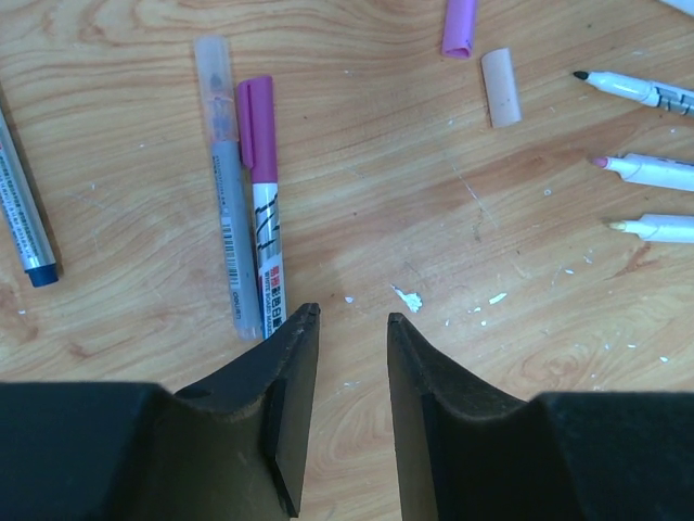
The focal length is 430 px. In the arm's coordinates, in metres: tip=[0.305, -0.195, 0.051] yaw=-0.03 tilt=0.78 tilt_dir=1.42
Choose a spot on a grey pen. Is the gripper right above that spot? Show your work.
Grey pen: pixel (37, 257)
Going straight down, the gripper lands at: (341, 297)
Offset right in the picture ≈ -0.119 m
Offset up in the picture ≈ 0.017 m
Picture right, in the arm's axes = (cos(yaw), sin(yaw)) = (cos(-0.03), sin(-0.03)) = (1.000, -0.030)
Picture up, in the arm's axes = (-sin(yaw), cos(yaw)) = (0.030, 1.000)
Move = offset right * picture right + offset up * picture up = -0.119 * (1.000, -0.030) + 0.017 * (0.030, 1.000) = (-0.118, 0.021) m
Goal = tip + move = (0.305, -0.195) + (-0.118, 0.021) = (0.187, -0.174) m
Length of the move = sqrt((-0.118)^2 + 0.021^2) = 0.120 m
Lined up (within 0.02 m)? 0.120 >= 0.02, so no
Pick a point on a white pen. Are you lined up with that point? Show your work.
White pen: pixel (666, 97)
Going straight down, the gripper lands at: (341, 297)
Offset right in the picture ≈ 0.142 m
Offset up in the picture ≈ 0.092 m
Picture right, in the arm's axes = (cos(yaw), sin(yaw)) = (cos(-0.03), sin(-0.03)) = (1.000, -0.030)
Picture up, in the arm's axes = (-sin(yaw), cos(yaw)) = (0.030, 1.000)
Move = offset right * picture right + offset up * picture up = 0.142 * (1.000, -0.030) + 0.092 * (0.030, 1.000) = (0.145, 0.088) m
Goal = tip + move = (0.305, -0.195) + (0.145, 0.088) = (0.450, -0.107) m
Length of the move = sqrt(0.145^2 + 0.088^2) = 0.170 m
Lined up (within 0.02 m)? 0.170 >= 0.02, so no
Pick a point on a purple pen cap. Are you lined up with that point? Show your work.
Purple pen cap: pixel (256, 97)
Going straight down, the gripper lands at: (341, 297)
Offset right in the picture ≈ -0.035 m
Offset up in the picture ≈ 0.080 m
Picture right, in the arm's axes = (cos(yaw), sin(yaw)) = (cos(-0.03), sin(-0.03)) = (1.000, -0.030)
Picture up, in the arm's axes = (-sin(yaw), cos(yaw)) = (0.030, 1.000)
Move = offset right * picture right + offset up * picture up = -0.035 * (1.000, -0.030) + 0.080 * (0.030, 1.000) = (-0.033, 0.081) m
Goal = tip + move = (0.305, -0.195) + (-0.033, 0.081) = (0.272, -0.114) m
Length of the move = sqrt((-0.033)^2 + 0.081^2) = 0.087 m
Lined up (within 0.02 m)? 0.087 >= 0.02, so no
